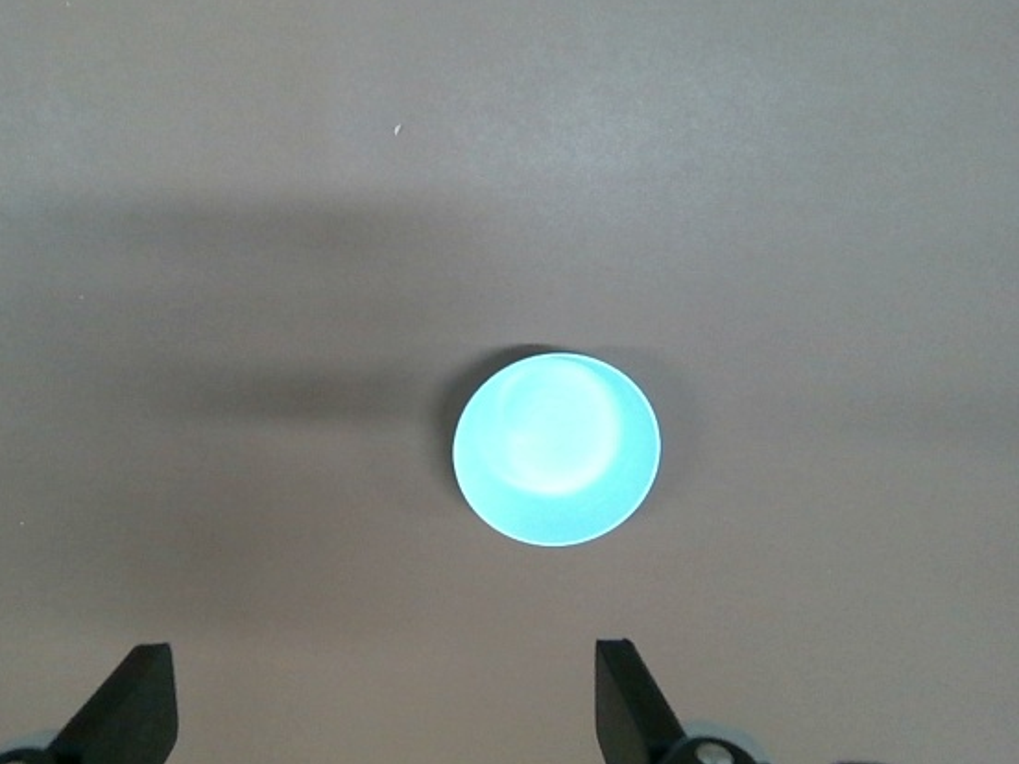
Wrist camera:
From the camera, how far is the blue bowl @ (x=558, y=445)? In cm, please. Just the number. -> 45.6
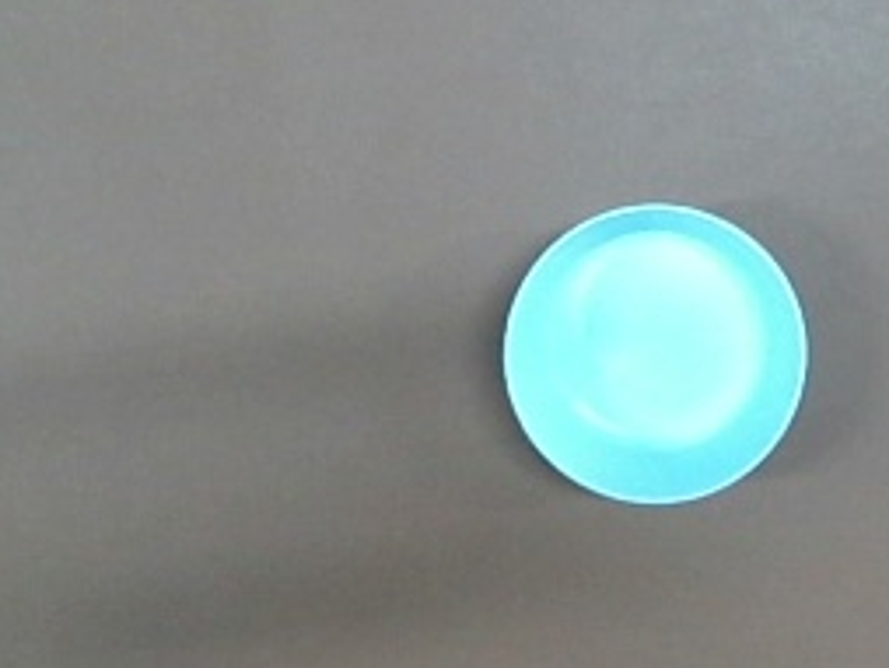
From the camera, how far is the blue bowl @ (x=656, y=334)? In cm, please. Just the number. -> 57.6
